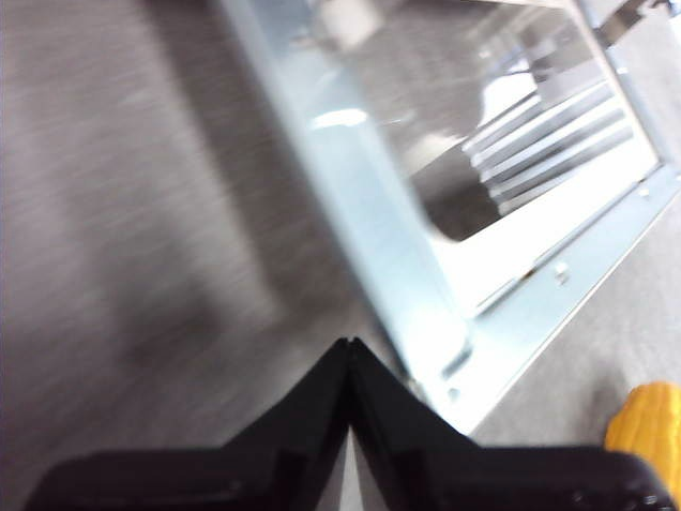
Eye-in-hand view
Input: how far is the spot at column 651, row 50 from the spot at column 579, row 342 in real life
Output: Around 0.495 meters
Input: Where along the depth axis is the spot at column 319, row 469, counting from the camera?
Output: Around 0.083 meters
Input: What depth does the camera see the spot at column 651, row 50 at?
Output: Around 0.574 meters
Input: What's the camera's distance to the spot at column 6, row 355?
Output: Around 0.113 meters
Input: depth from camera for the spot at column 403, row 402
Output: Around 0.093 meters
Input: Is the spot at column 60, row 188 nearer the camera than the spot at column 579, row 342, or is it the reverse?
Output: The spot at column 60, row 188
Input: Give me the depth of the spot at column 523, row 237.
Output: Around 0.161 meters
